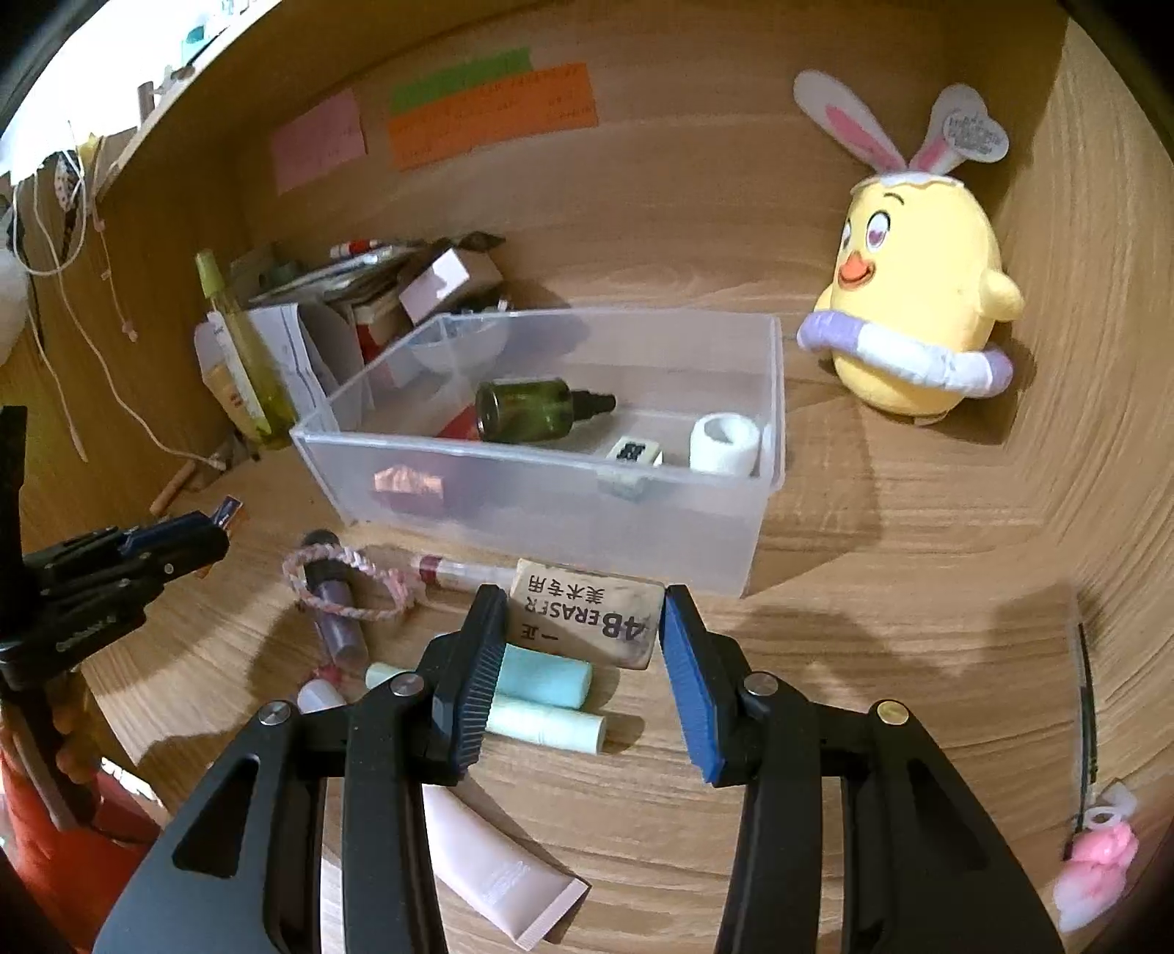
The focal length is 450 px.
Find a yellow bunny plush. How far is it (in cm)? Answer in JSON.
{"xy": [910, 306], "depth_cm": 19.6}
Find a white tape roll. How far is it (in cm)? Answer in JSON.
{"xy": [723, 442], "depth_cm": 25.3}
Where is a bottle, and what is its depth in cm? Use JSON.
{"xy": [540, 409], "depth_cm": 26.5}
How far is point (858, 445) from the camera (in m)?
0.255
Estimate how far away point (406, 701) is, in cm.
6.9
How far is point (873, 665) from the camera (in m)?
0.151
